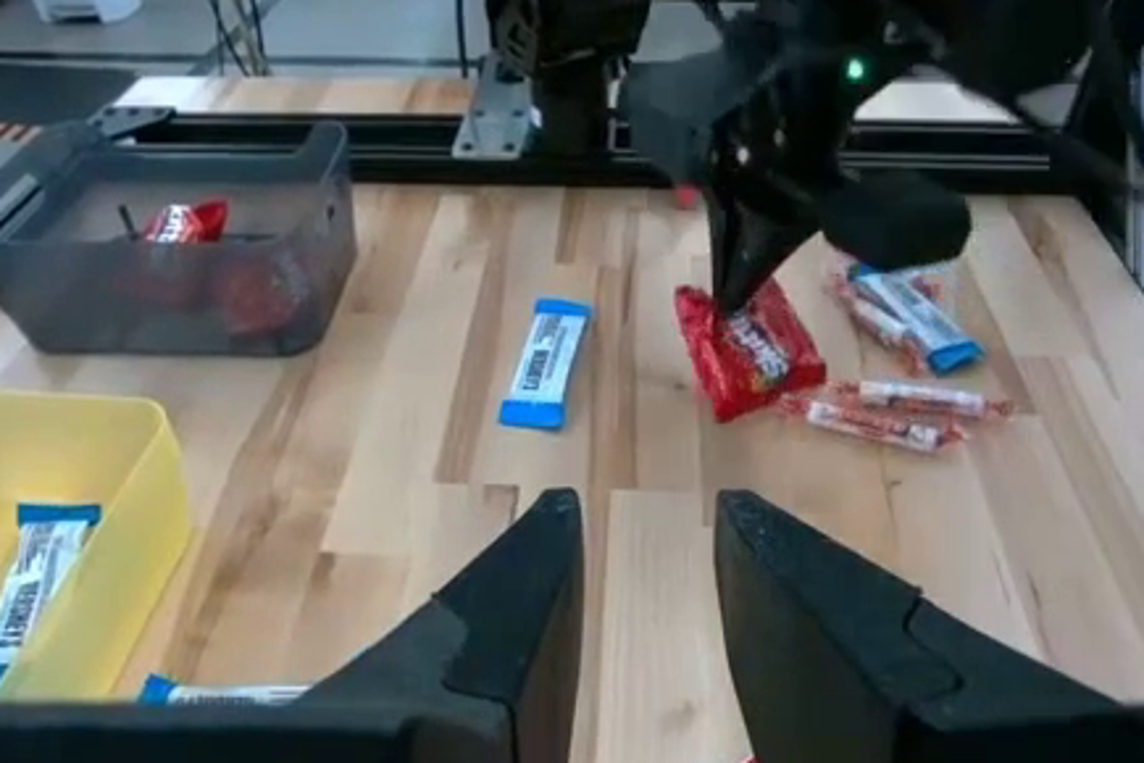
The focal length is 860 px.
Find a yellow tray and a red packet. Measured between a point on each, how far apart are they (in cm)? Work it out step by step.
Yellow tray: at (1, 448), depth ≈ 38.9 cm
Red packet: at (756, 356), depth ≈ 43.6 cm
Offset in the image plane ≈ 36.0 cm
Depth offset = 43.6 - 38.9 = 4.7 cm
Total distance = √(offset in the image plane² + depth offset²) = √(36.0² + 4.7²) = 36.3 cm
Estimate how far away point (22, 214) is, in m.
0.501
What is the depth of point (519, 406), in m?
0.447
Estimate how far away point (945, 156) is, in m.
0.610
